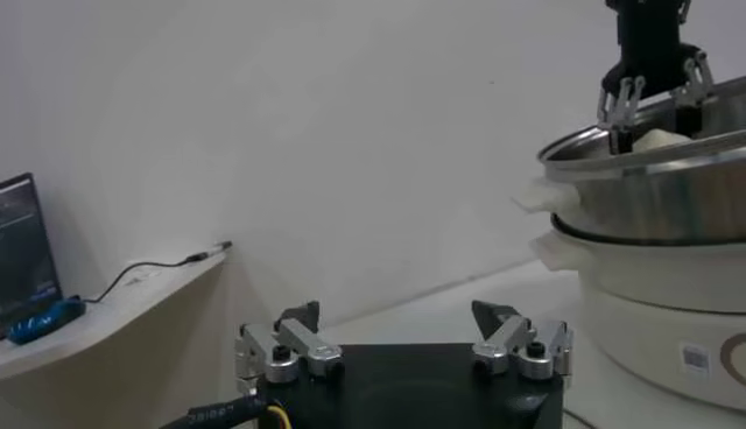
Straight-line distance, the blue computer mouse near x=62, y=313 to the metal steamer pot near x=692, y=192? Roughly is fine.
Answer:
27 in.
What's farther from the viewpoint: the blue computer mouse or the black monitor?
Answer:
The black monitor.
